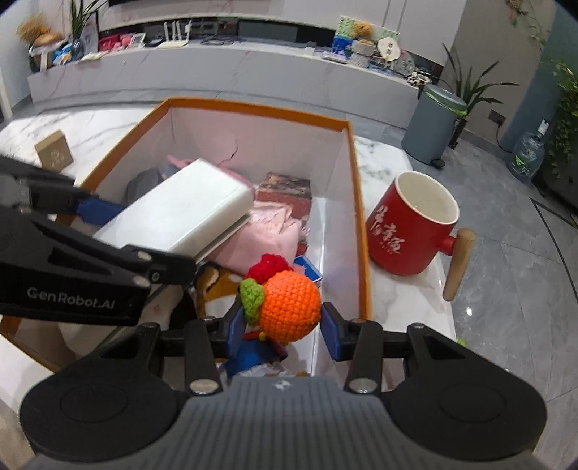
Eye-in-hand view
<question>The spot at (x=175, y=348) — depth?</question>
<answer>I'd say 3.3 in.</answer>
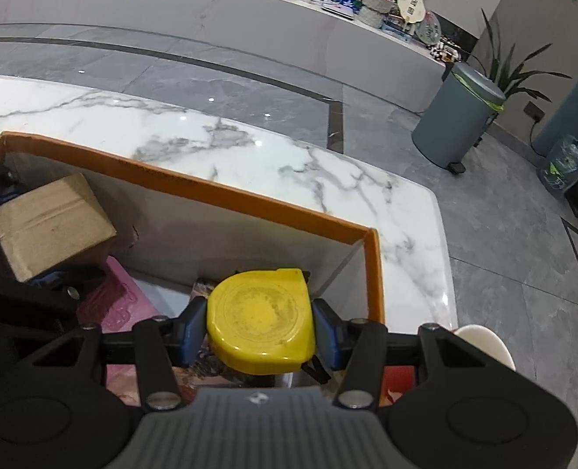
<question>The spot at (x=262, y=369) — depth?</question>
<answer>I'd say 4.7 in.</answer>
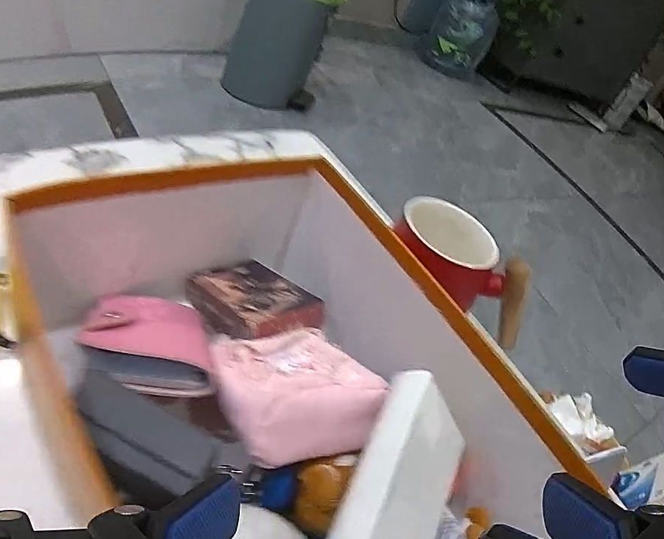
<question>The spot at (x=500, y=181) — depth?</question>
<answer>I'd say 64.3 in.</answer>
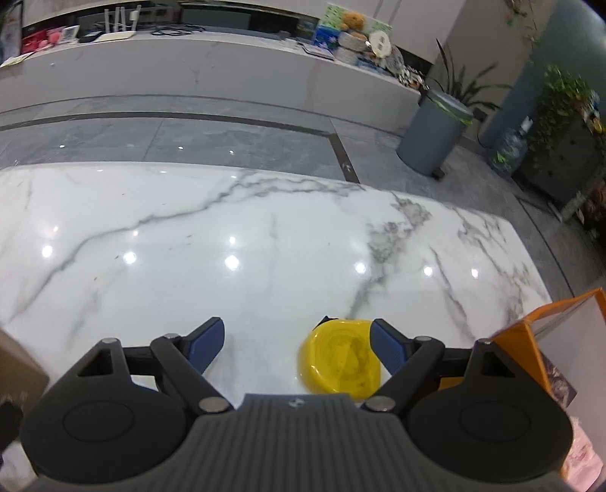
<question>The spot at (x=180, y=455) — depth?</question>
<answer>I'd say 1.6 in.</answer>
